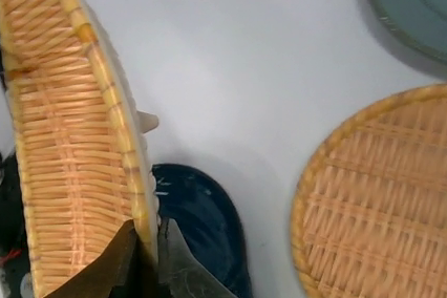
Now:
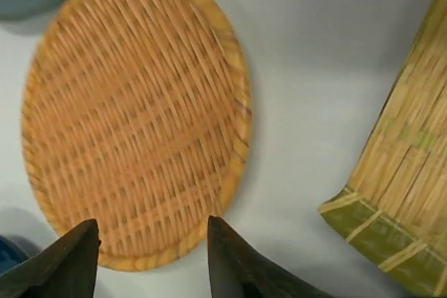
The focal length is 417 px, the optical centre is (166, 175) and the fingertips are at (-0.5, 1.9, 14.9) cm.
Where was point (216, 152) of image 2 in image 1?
out of view
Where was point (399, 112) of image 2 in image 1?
out of view
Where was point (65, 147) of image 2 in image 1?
[354, 188]
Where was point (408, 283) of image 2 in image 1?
out of view
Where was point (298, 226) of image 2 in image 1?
out of view
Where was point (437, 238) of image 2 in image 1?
out of view
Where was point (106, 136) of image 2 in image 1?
[405, 218]
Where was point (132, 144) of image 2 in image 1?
[429, 249]
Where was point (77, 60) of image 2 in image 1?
[439, 134]
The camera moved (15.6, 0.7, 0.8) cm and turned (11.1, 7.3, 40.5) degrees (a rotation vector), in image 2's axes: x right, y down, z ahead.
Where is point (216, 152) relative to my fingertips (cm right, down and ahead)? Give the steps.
Same point in image 1: out of view, so can't triangulate
Depth by eye ≈ 21.1 cm
Right of the camera = (x − centre x) × depth ÷ focal length = (216 − 166) × 21.1 ÷ 417 = 2.5 cm
Down from the camera = (y − centre y) × depth ÷ focal length = (152 − 175) × 21.1 ÷ 417 = -1.2 cm
Offset = (right, down, depth) − fingertips = (2.5, -1.2, 21.1) − (-0.5, 1.9, 14.9) = (3.0, -3.1, 6.2) cm
Would the fingertips close on that exact spot? no
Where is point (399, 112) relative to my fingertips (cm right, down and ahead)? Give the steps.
Same point in image 1: out of view, so can't triangulate
Depth by eye ≈ 15.9 cm
Right of the camera = (x − centre x) × depth ÷ focal length = (399 − 166) × 15.9 ÷ 417 = 8.9 cm
Down from the camera = (y − centre y) × depth ÷ focal length = (112 − 175) × 15.9 ÷ 417 = -2.4 cm
Offset = (right, down, depth) − fingertips = (8.9, -2.4, 15.9) − (-0.5, 1.9, 14.9) = (9.4, -4.3, 1.0) cm
Would the fingertips close on that exact spot? no
